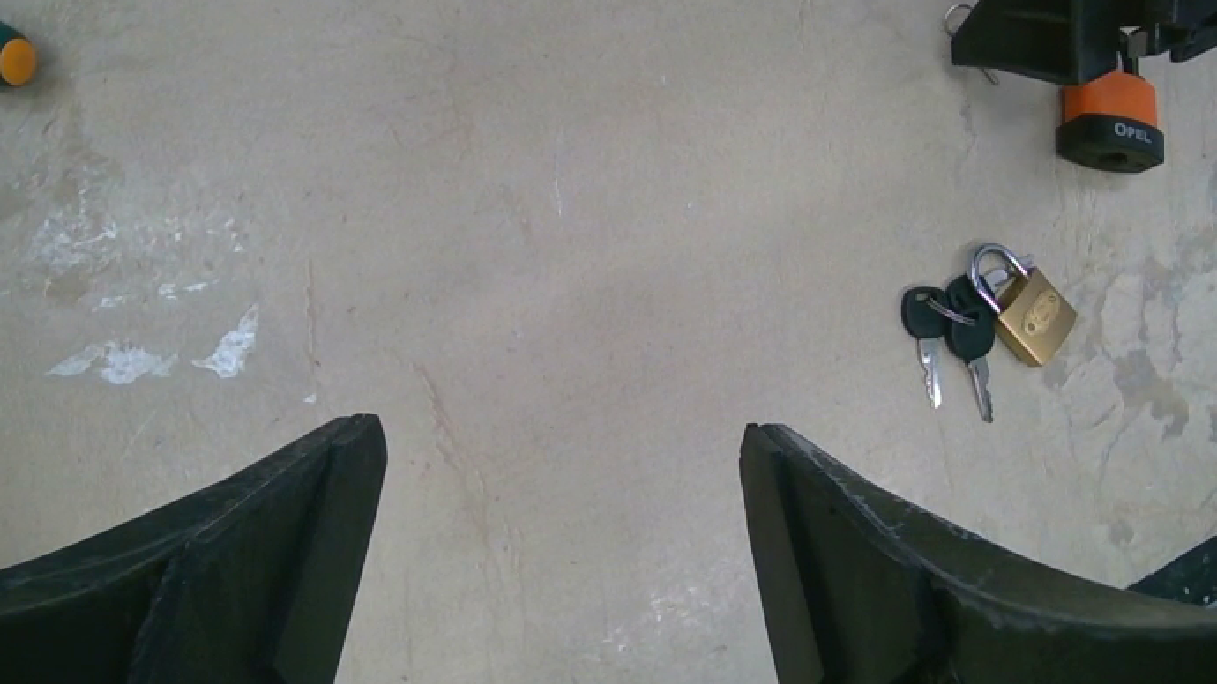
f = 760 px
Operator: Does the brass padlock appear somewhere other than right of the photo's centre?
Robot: no
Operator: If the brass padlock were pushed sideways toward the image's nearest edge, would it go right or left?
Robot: right
